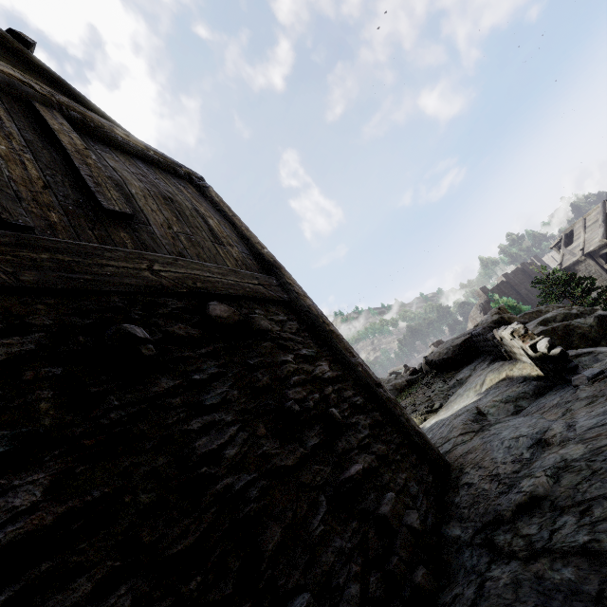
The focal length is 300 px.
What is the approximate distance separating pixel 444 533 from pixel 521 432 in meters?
1.28

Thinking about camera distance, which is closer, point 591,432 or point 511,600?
point 511,600

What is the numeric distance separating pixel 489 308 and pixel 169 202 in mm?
47652

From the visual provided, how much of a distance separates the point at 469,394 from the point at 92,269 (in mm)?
6536

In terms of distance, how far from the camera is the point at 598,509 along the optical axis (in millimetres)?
1612

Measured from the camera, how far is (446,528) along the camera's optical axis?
94.1 inches

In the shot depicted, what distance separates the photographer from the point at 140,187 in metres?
3.10

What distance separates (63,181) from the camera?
2.34 metres

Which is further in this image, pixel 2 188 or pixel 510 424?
pixel 510 424

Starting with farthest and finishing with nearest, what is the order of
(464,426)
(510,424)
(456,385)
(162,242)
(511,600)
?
1. (456,385)
2. (464,426)
3. (510,424)
4. (162,242)
5. (511,600)

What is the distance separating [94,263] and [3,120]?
160 cm

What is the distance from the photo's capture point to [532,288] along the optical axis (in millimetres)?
45156

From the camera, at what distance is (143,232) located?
2.63 m

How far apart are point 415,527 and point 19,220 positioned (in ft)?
10.6

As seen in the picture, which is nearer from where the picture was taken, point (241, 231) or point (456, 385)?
point (241, 231)

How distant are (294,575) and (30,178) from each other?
115 inches

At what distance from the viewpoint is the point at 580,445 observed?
222 cm

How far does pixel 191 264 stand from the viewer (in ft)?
8.95

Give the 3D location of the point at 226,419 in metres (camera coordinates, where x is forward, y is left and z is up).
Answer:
(1.85, 0.47, -0.71)

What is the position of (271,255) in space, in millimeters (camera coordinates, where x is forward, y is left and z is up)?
(4230, 443, 668)

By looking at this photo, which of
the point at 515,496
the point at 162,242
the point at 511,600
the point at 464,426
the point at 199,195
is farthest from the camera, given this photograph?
the point at 199,195

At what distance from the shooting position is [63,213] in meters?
2.09

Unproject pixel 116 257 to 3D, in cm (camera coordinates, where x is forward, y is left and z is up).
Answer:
(211, 130, 32)
